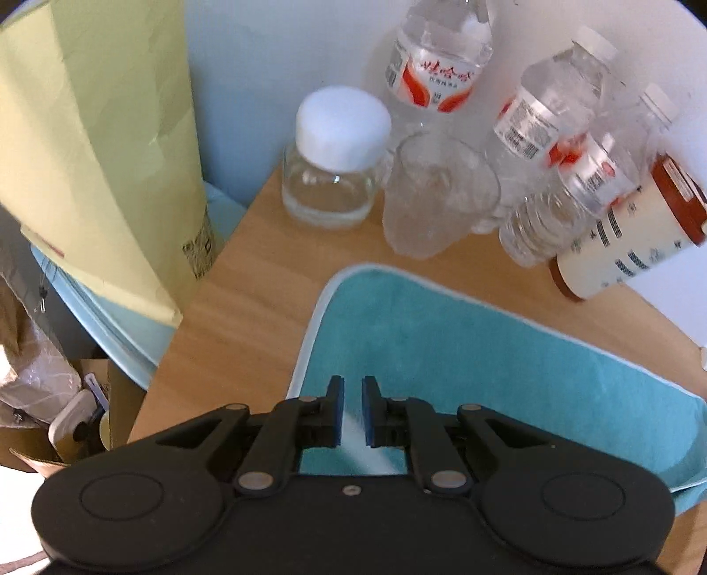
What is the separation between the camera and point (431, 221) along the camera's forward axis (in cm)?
22.6

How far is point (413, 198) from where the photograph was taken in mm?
214

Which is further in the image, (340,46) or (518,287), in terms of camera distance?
(518,287)

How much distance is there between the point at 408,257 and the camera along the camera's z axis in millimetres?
284

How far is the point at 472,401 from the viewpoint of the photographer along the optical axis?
0.239m

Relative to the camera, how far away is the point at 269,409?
0.212 metres

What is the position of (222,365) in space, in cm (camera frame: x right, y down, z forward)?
(-9.3, 4.8, 21.7)

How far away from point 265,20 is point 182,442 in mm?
339

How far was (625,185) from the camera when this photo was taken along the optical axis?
0.175 meters

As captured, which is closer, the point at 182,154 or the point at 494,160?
the point at 182,154

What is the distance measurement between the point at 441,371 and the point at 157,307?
10.02 inches

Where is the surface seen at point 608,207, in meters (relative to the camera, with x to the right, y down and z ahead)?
(0.201, -0.072, 0.198)

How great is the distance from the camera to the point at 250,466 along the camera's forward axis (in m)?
0.061

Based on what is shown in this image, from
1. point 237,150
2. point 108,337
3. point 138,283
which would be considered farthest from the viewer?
point 237,150

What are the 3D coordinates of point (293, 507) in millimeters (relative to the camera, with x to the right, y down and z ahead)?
(-11, 38, 50)

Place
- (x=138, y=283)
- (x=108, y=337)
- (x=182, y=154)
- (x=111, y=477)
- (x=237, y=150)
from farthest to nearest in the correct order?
(x=237, y=150) → (x=108, y=337) → (x=138, y=283) → (x=182, y=154) → (x=111, y=477)

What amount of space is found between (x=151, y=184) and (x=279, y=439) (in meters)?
0.177

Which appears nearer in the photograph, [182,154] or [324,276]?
[182,154]

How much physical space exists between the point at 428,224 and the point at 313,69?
0.654ft

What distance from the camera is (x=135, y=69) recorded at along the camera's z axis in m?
0.110

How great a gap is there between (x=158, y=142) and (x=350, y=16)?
0.195 m

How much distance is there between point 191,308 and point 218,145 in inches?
10.85

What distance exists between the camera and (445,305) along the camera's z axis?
0.268 meters
